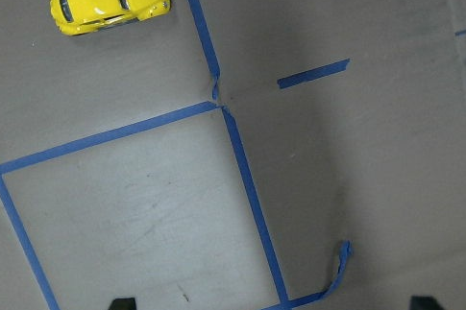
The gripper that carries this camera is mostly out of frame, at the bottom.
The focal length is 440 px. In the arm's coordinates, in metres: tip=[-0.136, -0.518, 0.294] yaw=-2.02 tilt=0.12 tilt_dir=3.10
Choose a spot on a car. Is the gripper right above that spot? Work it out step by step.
Car: pixel (87, 5)
Spot straight below the gripper: (238, 134)
Error right in the image ≈ -0.131 m
Error up in the image ≈ 0.124 m
Image right, in the arm's axes = (cos(yaw), sin(yaw)) = (cos(-2.02), sin(-2.02)) = (-0.434, -0.901)
Image up, in the arm's axes = (-sin(yaw), cos(yaw)) = (0.901, -0.434)
Move = error right · image right + error up · image up = -0.131 · (-0.434, -0.901) + 0.124 · (0.901, -0.434) = (0.169, 0.064) m
New position = tip + move = (-0.136, -0.518) + (0.169, 0.064) = (0.033, -0.454) m
Length of the move = √(0.169² + 0.064²) = 0.181 m
Lined up (within 0.02 m)? 0.181 ≥ 0.02, so no
